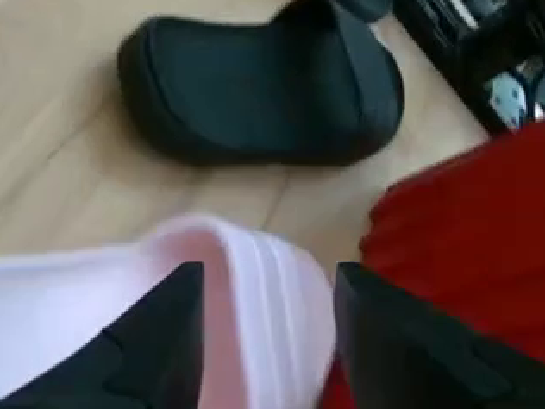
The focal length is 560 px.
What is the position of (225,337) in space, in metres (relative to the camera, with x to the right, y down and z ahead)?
(-0.019, 0.051, 0.216)

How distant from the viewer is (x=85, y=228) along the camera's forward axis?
255 millimetres

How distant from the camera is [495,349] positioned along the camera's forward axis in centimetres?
7.4

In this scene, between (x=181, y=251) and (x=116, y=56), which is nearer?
(x=181, y=251)

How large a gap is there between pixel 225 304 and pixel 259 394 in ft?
0.118

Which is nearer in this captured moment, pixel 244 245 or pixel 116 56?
pixel 244 245

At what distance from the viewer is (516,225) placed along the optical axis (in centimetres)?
29.2

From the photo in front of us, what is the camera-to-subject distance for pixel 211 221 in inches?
8.80

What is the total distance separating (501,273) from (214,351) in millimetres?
146

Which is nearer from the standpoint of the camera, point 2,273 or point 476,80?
point 2,273

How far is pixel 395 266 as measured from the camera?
34.3 centimetres

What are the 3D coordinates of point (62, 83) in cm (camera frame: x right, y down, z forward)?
(-10.8, -6.2, 27.4)

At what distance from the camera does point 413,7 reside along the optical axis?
55.3 centimetres

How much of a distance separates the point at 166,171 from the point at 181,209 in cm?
2.3

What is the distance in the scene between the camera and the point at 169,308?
0.081 m

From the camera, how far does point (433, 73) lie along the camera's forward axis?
0.589 metres

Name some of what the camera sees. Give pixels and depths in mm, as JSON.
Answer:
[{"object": "strap", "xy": [254, 304], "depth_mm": 225}]

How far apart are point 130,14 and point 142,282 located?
182 mm
